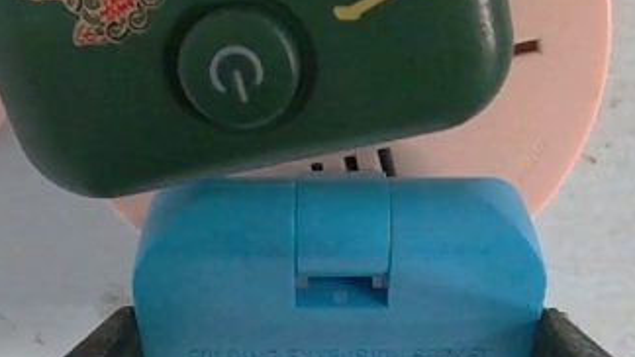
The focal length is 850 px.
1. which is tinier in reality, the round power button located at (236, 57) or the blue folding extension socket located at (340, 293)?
The round power button
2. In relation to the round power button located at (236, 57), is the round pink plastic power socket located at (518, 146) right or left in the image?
Right
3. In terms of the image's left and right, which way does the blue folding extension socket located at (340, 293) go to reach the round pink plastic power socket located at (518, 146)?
Right
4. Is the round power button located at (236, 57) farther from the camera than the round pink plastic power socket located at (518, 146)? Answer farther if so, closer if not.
Closer
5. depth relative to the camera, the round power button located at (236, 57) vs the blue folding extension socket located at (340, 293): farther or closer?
Closer
